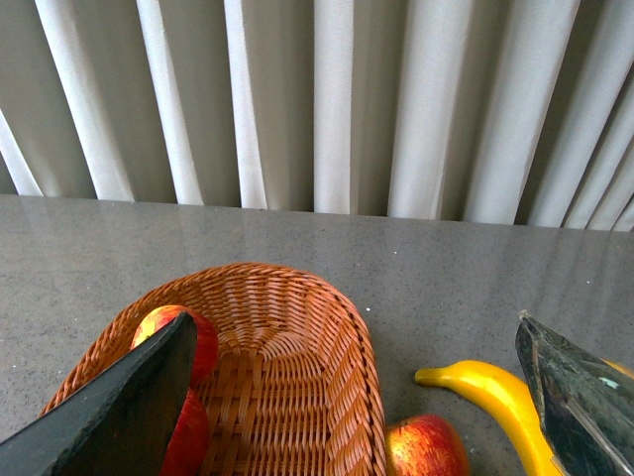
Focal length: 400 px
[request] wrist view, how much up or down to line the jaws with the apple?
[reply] down: 0.17 m
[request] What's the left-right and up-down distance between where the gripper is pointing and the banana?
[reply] right: 0.15 m, down: 0.22 m
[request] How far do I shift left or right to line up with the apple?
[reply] right: 0.06 m
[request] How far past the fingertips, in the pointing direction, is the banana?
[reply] 0.14 m
